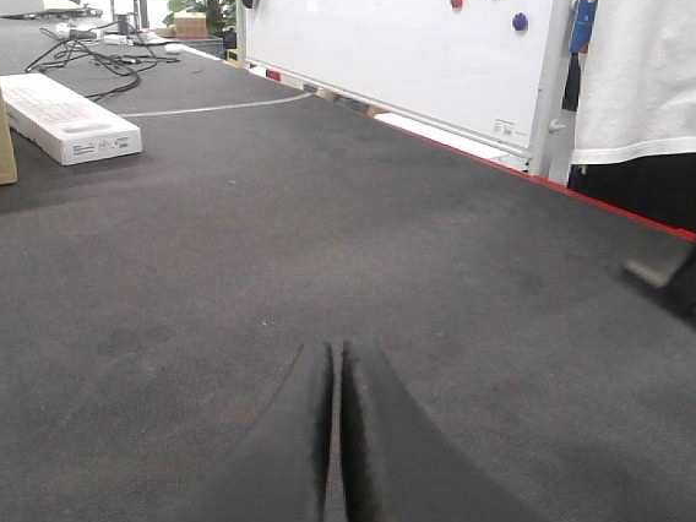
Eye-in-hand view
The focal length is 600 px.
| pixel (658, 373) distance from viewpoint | 58cm |
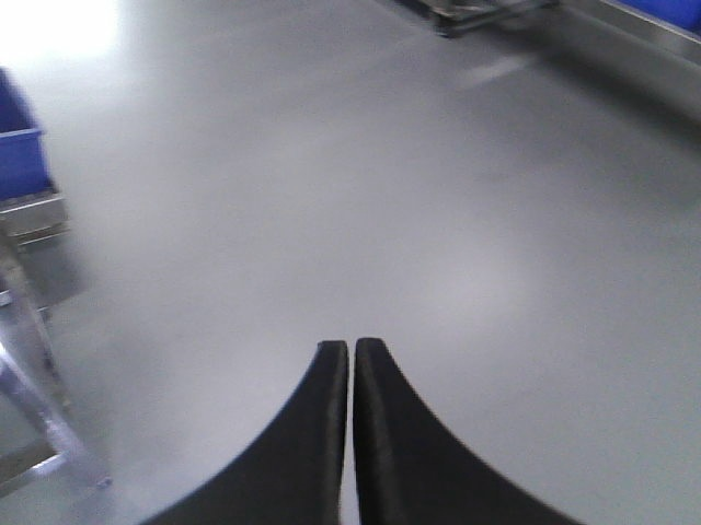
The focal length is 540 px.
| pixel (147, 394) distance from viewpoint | 117cm |
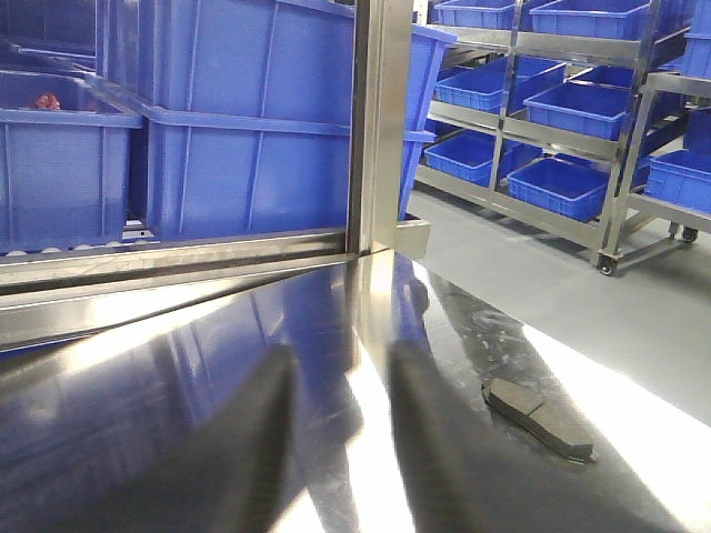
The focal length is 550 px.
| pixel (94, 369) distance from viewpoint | 53cm |
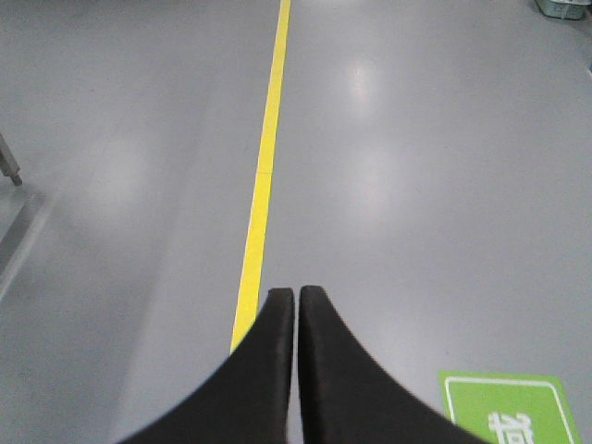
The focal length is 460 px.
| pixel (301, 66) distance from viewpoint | 213cm |
